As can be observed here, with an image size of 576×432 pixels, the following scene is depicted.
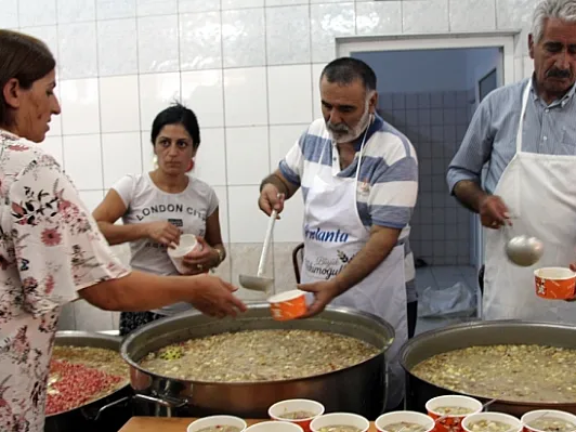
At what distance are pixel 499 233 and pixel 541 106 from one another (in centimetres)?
50

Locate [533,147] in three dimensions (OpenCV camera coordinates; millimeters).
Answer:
(907, -252, 2206)

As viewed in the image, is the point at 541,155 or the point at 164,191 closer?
the point at 541,155

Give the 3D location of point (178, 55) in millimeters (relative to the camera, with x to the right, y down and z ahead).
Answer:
(-654, -956, 3627)

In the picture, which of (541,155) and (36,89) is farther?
(541,155)

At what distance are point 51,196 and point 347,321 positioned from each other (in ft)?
4.04

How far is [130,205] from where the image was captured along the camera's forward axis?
2651 millimetres

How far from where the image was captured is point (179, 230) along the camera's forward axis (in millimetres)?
2581

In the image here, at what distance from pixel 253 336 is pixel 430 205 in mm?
5221

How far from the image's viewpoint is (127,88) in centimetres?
371

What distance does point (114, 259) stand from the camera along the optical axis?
1397 mm

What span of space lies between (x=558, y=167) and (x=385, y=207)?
64 centimetres

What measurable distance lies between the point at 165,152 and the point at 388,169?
973mm

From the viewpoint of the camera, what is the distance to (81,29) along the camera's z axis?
3.73 meters

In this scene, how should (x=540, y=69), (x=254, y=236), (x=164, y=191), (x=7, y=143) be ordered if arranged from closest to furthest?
1. (x=7, y=143)
2. (x=540, y=69)
3. (x=164, y=191)
4. (x=254, y=236)

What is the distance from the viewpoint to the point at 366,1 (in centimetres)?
342

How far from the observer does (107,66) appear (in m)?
3.72

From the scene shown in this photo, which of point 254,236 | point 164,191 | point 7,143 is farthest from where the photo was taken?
point 254,236

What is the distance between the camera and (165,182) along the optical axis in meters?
2.68

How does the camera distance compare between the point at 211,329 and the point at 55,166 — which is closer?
the point at 55,166

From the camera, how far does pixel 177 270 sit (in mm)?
2563

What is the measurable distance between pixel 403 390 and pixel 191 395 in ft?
3.32

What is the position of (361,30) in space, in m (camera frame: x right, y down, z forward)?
(0.42, -1.06, 3.45)
